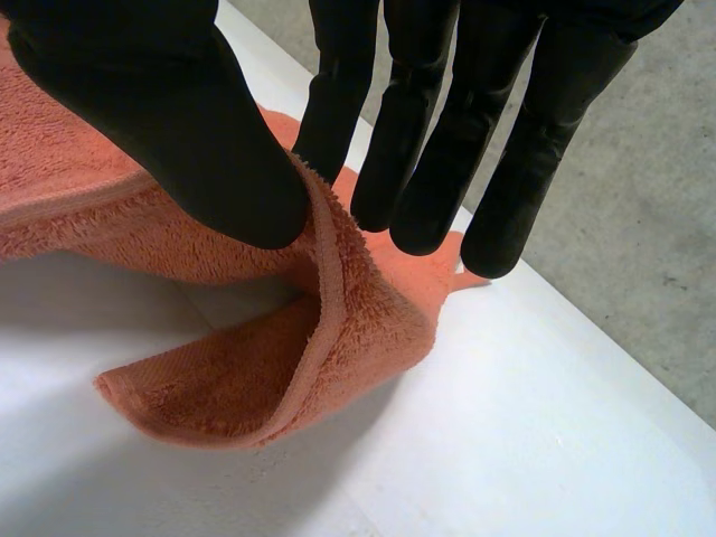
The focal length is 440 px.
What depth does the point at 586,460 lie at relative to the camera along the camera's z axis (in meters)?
0.310

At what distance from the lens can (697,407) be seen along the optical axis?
22.53 inches

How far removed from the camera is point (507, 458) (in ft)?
0.859

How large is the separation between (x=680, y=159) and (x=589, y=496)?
0.455m

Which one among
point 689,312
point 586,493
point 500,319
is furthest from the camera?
point 689,312

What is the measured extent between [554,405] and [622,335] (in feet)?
1.122

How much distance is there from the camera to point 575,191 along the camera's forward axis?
0.603m

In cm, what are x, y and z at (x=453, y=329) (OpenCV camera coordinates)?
(7.7, 5.0, 34.3)

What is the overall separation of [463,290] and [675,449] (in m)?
0.263

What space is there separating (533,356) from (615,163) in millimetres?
338

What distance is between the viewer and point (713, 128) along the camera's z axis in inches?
20.36

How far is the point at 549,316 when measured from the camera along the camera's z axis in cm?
50.6

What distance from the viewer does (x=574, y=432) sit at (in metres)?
0.327

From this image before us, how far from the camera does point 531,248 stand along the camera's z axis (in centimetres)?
64.5

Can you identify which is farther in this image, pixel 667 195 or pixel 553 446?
pixel 667 195

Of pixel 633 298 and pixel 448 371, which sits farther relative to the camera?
pixel 633 298

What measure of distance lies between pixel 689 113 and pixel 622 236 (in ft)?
0.533

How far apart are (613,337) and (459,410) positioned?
1.480 ft

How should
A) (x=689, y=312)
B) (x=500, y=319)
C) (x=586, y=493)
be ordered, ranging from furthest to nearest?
(x=689, y=312), (x=500, y=319), (x=586, y=493)

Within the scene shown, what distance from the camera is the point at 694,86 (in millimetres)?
519

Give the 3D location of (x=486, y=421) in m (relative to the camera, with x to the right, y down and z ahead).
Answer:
(0.083, 0.098, 0.275)

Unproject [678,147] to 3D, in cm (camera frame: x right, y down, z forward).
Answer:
(39.9, -14.5, 53.7)

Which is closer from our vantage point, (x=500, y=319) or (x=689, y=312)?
(x=500, y=319)
